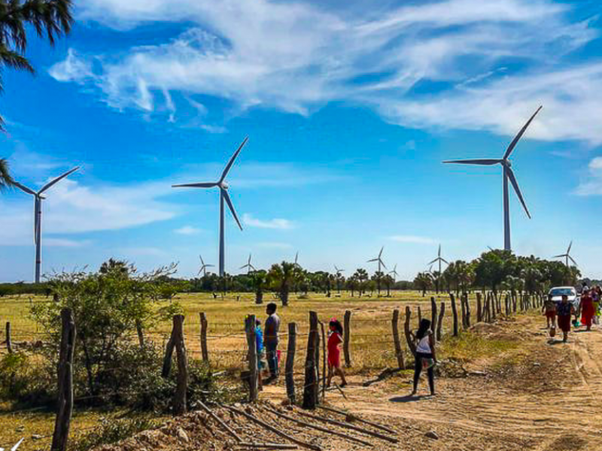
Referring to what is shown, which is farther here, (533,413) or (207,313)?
(207,313)

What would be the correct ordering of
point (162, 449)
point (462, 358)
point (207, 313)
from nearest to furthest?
1. point (162, 449)
2. point (462, 358)
3. point (207, 313)

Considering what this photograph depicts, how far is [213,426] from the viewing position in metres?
9.71

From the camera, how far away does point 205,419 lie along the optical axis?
982 cm

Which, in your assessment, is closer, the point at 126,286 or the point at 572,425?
the point at 572,425

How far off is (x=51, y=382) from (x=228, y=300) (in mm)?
65924

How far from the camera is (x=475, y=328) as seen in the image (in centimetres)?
2862

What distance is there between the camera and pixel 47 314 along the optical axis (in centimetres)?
1349

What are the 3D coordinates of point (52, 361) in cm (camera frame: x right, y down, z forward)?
(-532, 292, 1325)

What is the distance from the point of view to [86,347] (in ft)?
42.9

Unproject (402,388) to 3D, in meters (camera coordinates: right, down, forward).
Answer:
(2.42, 3.88, 14.70)

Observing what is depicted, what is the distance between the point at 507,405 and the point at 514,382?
122 inches

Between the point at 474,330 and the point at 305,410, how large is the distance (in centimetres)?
1860

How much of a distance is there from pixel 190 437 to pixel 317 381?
3.28 m

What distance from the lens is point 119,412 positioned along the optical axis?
39.2 ft

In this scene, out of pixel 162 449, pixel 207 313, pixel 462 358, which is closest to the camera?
pixel 162 449

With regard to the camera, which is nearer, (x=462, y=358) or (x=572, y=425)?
(x=572, y=425)

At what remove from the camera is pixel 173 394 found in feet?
39.4

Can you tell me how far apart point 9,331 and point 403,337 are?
47.7ft

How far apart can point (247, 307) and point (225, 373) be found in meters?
41.0

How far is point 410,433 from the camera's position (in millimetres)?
10383

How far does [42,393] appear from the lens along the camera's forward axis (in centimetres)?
1333

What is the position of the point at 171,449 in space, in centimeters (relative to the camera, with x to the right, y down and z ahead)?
(-181, 315, 870)
